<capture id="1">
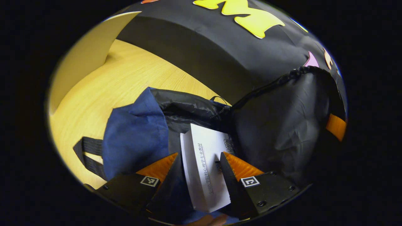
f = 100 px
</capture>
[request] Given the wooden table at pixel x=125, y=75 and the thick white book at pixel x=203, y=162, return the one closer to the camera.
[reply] The thick white book
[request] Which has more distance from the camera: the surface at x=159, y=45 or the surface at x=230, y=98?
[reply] The surface at x=230, y=98
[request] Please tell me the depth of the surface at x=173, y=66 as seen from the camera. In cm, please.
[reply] 33.5cm
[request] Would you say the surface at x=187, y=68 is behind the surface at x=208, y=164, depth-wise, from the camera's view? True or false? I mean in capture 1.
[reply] True
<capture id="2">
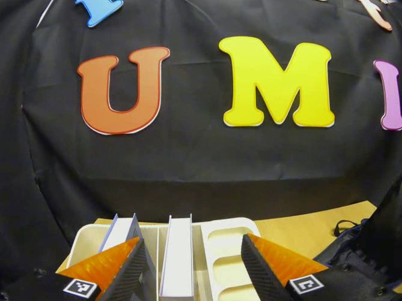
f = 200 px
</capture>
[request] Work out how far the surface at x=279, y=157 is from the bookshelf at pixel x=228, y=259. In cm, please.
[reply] 35.1cm
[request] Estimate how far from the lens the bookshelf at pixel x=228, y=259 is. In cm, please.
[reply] 24.9cm
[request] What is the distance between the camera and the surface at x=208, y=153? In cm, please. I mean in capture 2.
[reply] 50.9cm
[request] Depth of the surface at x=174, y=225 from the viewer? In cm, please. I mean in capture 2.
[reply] 24.1cm
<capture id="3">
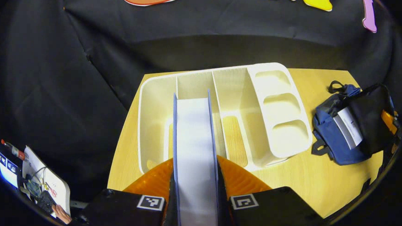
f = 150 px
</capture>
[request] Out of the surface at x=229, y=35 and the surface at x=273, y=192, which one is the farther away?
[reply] The surface at x=229, y=35
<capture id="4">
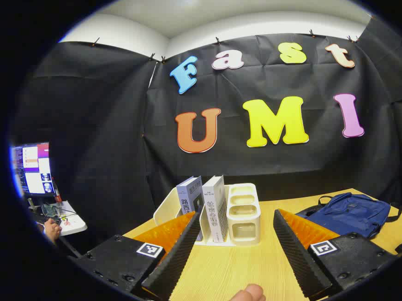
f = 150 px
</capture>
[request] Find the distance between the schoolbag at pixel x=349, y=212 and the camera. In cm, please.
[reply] 24.1cm
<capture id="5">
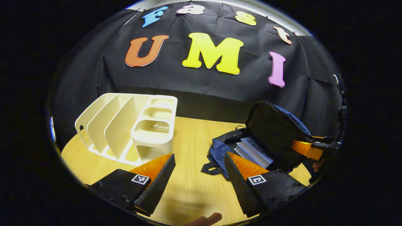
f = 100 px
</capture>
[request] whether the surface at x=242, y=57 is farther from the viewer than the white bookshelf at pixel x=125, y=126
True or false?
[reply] True
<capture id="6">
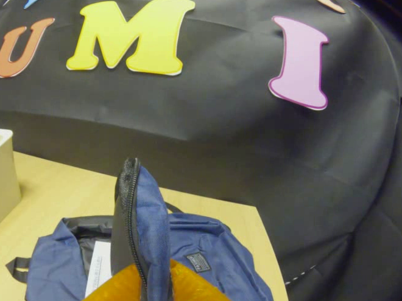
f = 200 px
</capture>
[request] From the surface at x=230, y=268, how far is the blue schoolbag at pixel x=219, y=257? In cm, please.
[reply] 3.2cm
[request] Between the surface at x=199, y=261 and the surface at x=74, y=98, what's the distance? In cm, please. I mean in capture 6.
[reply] 56.9cm
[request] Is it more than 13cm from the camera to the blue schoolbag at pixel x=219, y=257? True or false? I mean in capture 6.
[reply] True
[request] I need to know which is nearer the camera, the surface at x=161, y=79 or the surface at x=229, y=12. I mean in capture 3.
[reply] The surface at x=161, y=79
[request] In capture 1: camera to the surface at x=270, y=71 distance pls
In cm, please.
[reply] 28.7cm
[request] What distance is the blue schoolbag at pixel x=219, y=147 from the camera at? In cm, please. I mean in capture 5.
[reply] 33.5cm
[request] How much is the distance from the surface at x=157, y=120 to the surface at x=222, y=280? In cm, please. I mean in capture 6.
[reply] 42.1cm
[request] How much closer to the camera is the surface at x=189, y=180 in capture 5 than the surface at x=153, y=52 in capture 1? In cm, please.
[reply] 8.1cm
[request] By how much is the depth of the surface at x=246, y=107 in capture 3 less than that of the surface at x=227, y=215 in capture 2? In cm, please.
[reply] 18.7cm
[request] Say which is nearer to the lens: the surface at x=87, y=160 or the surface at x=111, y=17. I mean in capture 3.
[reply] The surface at x=111, y=17
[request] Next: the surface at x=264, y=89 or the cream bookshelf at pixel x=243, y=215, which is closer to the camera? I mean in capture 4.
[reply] The cream bookshelf at pixel x=243, y=215
